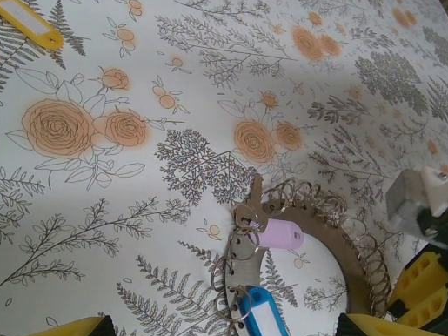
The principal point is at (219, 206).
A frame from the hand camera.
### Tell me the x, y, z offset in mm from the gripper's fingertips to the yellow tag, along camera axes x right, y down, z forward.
(-123, -149, 122)

